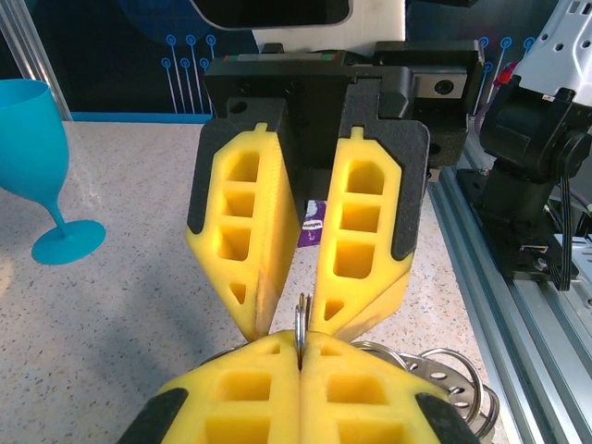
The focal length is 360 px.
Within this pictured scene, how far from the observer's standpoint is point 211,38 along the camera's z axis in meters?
0.628

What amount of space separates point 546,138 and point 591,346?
17.7 cm

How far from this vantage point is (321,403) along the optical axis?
6.1 centimetres

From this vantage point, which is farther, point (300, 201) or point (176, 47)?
point (176, 47)

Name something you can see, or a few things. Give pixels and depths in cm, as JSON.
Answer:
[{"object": "purple packet", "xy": [313, 221], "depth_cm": 39.7}]

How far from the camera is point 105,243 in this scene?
39.9cm

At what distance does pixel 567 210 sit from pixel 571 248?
35 millimetres

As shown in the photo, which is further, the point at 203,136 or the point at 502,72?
the point at 502,72

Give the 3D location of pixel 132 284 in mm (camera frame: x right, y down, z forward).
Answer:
(-160, 62, 350)

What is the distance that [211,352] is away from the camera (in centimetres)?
29.1

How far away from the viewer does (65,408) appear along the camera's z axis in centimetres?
25.7

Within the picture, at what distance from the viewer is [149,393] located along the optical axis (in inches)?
10.43

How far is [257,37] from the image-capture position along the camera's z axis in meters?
0.129

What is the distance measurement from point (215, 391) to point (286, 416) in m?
0.016

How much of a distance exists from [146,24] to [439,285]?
636 millimetres

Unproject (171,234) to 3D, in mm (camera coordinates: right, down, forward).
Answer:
(-141, 15, 409)

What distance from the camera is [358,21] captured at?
0.115 m

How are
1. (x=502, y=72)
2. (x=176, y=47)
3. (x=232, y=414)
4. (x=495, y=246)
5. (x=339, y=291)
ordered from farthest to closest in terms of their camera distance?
(x=176, y=47) > (x=502, y=72) > (x=495, y=246) > (x=339, y=291) > (x=232, y=414)
